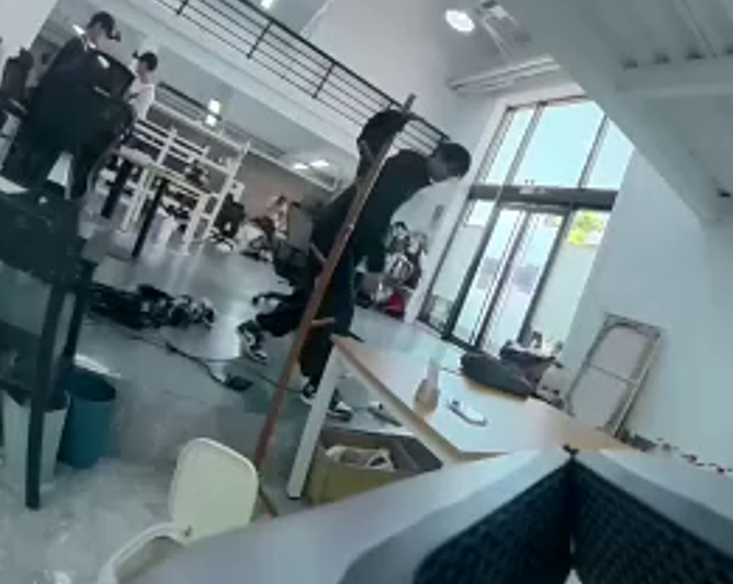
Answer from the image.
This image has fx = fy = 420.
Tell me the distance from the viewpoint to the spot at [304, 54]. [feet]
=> about 23 ft
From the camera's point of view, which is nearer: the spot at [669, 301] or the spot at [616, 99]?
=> the spot at [616, 99]
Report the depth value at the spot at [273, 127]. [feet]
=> about 24 ft
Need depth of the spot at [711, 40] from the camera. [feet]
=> about 5 ft
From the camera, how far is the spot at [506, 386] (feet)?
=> about 7 ft
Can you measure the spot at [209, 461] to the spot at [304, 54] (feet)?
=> about 24 ft
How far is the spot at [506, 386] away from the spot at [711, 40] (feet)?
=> about 7 ft
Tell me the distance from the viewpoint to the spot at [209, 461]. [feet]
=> about 3 ft
